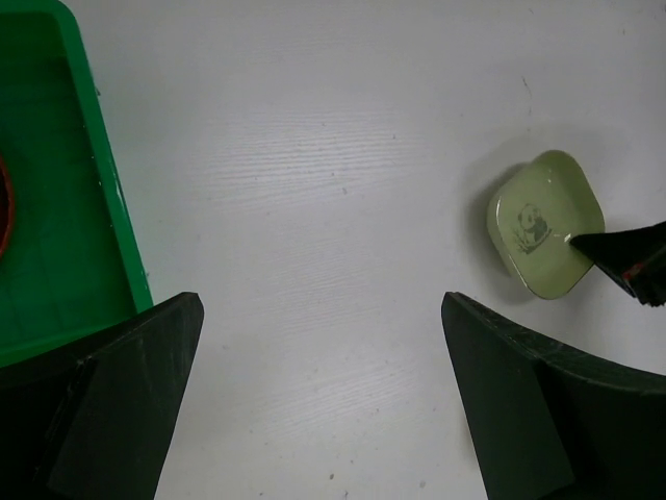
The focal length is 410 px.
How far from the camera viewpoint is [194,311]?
0.470 ft

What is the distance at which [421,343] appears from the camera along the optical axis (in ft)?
1.419

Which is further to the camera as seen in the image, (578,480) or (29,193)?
(29,193)

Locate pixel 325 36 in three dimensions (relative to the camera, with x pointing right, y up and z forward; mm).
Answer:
(-10, 207, 383)

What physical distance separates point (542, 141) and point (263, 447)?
451 millimetres

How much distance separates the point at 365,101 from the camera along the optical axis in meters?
0.399

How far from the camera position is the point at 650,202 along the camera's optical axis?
53.7 centimetres

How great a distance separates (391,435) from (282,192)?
275 mm

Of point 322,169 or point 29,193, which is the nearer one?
point 29,193

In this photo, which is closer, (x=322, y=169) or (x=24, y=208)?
(x=24, y=208)

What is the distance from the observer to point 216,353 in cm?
36.4

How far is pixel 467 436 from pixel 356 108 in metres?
0.376

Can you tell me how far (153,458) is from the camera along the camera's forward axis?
0.111 metres

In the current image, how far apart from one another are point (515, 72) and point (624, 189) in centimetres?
21.8

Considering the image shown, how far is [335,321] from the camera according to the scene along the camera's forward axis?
1.310 ft

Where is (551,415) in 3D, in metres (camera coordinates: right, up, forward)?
(0.041, -0.030, 0.077)

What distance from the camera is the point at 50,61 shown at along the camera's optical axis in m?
0.309
